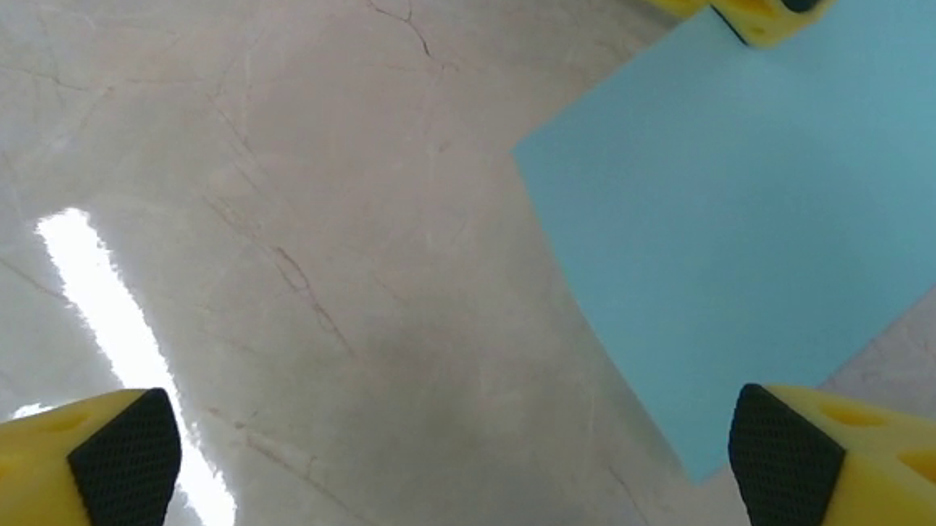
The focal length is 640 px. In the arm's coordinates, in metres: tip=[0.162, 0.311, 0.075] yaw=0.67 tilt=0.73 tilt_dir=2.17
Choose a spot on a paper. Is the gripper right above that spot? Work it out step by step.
Paper: at (747, 207)
Spot straight below the gripper: (439, 396)
Offset right in the image ~ 0.079 m
Offset up in the image ~ 0.045 m
Image right, in the arm's axes = (cos(yaw), sin(yaw)) = (cos(0.67), sin(0.67)) = (0.784, 0.621)
Image up, in the arm's axes = (-sin(yaw), cos(yaw)) = (-0.621, 0.784)
Move = offset right * image right + offset up * image up = 0.079 * (0.784, 0.621) + 0.045 * (-0.621, 0.784) = (0.034, 0.084) m
Target = tip + move = (0.162, 0.311) + (0.034, 0.084) = (0.196, 0.395) m
Length of the move = sqrt(0.034**2 + 0.084**2) = 0.091 m
Lined up (within 0.02 m)? 0.091 >= 0.02, so no
